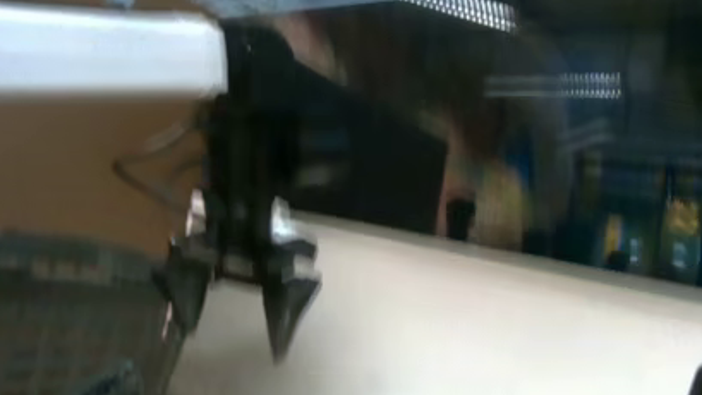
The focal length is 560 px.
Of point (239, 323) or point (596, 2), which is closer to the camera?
point (239, 323)

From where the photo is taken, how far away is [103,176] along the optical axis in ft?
3.054

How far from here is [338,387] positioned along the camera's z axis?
2.833 ft

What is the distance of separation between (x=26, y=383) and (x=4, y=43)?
0.384 m

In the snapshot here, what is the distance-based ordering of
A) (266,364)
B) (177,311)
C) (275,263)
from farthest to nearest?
(266,364)
(177,311)
(275,263)

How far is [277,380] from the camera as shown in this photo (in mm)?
945

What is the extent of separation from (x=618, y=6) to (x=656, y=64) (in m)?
0.252

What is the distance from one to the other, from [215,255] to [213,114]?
0.116 m

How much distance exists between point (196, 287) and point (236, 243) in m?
0.080

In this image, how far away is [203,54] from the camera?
426mm

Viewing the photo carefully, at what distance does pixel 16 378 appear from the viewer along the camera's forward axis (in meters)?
0.587

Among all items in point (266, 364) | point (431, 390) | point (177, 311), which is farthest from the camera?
point (266, 364)

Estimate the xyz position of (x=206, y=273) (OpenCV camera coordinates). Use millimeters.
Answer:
(-129, 69, 527)

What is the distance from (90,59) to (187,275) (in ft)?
0.697

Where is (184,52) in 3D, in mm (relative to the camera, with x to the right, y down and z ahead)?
(-119, -105, 417)

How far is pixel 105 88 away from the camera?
0.390m

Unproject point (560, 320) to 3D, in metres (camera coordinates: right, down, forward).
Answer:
(0.266, 0.156, 0.682)

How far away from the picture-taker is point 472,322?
29.66 inches

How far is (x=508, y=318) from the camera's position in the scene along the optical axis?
72.3 cm

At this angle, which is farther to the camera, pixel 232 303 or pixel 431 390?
pixel 232 303

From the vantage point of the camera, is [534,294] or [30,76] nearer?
[30,76]

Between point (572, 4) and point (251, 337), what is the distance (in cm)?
157.2

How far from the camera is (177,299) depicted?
0.519 meters
